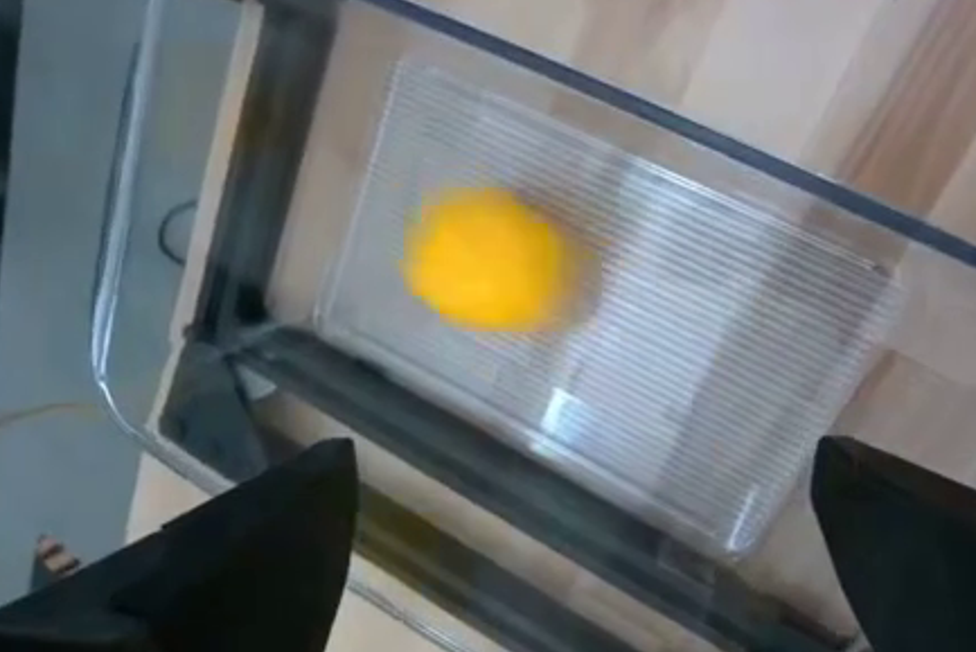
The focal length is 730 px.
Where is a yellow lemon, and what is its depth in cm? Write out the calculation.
Location: (490, 262)
Edge pixels: (485, 330), (495, 188)
Span in the image = √((495 − 485)² + (330 − 188)²) = 142 px
True span ≈ 5.0 cm
Distance from the camera = focal length × true span / span in the image = 730 × 5.0 / 142 = 25.7 cm
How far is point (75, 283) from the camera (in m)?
1.576
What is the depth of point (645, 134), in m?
0.253
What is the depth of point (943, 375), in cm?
23.7
